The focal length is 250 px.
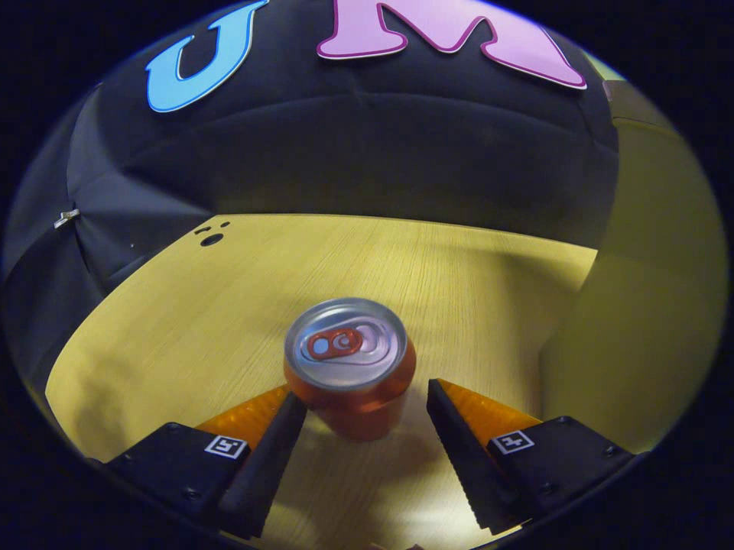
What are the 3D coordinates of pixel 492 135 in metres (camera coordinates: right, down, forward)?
(0.168, -0.214, 0.246)

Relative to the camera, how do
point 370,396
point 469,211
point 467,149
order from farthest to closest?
point 469,211, point 467,149, point 370,396

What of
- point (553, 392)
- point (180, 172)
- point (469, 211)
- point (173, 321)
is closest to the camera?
point (553, 392)

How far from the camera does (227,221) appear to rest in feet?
1.721

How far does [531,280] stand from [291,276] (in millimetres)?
328

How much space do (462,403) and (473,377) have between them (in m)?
0.092

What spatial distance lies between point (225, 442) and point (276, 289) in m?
0.252

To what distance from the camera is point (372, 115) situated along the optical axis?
270mm

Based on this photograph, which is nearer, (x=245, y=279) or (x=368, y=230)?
(x=245, y=279)

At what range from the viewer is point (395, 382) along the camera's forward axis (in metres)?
0.088

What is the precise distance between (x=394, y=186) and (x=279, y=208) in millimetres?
259

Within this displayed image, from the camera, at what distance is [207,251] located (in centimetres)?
40.6

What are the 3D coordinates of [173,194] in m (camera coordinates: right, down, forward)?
(-0.519, -0.255, 0.473)

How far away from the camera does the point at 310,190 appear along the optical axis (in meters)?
0.426

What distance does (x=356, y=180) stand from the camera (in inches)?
15.06

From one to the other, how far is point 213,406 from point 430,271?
302 millimetres

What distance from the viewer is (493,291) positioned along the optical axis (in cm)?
27.0

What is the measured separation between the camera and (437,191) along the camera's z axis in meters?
0.358

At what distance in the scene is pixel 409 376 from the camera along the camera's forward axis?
95mm

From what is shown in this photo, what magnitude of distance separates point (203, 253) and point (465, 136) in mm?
500

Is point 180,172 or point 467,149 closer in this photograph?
point 467,149

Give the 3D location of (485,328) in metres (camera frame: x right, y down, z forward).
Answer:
(0.122, 0.062, 0.226)

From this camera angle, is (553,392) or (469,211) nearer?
(553,392)
